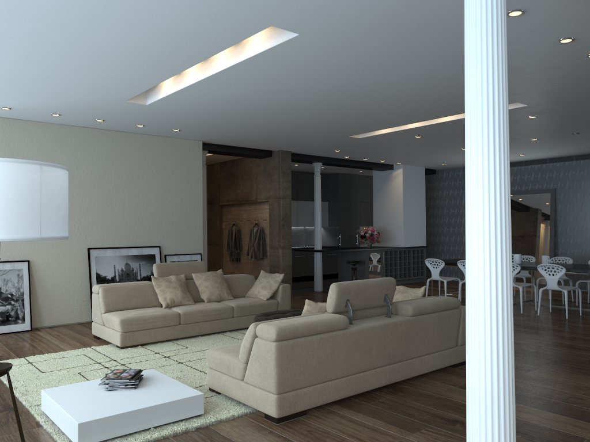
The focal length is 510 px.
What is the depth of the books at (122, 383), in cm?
403.9
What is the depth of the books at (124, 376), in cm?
403.9
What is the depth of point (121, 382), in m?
4.032
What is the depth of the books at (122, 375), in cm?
403.8
